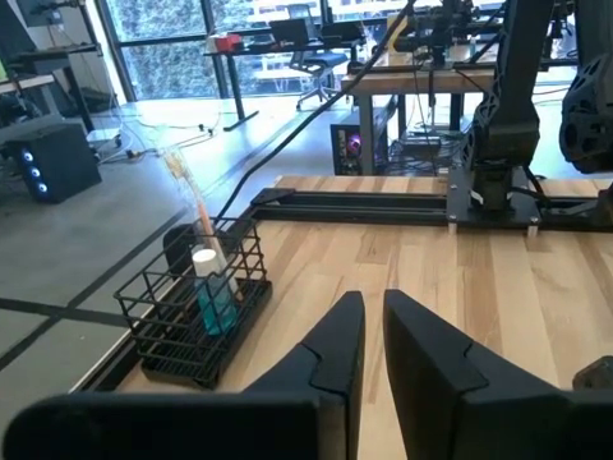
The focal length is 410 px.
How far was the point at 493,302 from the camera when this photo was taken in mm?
431

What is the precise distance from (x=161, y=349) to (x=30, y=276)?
2.36m

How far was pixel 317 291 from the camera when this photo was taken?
493mm

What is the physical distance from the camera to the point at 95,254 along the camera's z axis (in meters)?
2.49

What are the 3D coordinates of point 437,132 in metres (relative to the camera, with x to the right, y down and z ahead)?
(0.981, -0.731, 3.028)

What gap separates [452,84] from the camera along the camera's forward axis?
153.6 cm

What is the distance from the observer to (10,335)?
190.3 cm

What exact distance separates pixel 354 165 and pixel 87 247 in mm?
1693

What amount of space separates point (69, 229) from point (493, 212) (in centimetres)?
295.0

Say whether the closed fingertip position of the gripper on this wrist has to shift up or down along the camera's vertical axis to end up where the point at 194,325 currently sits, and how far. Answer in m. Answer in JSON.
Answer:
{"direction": "down", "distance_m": 0.076}

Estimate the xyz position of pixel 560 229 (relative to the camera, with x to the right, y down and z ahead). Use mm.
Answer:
(345, -1, 534)

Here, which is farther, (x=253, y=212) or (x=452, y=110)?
(x=452, y=110)

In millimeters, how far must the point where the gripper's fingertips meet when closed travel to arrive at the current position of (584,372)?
188

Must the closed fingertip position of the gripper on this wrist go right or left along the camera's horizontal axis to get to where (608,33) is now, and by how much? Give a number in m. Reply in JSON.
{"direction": "right", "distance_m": 0.193}

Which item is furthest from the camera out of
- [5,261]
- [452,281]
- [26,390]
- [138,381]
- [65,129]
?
[65,129]

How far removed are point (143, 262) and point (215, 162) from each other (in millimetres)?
1525

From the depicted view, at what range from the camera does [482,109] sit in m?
0.52

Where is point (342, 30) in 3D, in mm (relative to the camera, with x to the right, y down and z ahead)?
(297, -1609, 3317)

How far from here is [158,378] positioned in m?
0.40

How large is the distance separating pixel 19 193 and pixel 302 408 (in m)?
4.32

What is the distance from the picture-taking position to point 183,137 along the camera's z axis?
4398 mm

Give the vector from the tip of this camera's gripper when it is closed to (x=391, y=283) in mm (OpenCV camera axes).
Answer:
(83, 43, 378)

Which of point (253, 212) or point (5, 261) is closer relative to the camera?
point (253, 212)

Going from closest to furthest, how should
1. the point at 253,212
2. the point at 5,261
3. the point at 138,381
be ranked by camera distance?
1. the point at 138,381
2. the point at 253,212
3. the point at 5,261

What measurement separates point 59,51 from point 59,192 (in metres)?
1.25

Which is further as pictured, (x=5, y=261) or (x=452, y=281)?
(x=5, y=261)

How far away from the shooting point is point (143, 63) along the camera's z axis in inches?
200.50
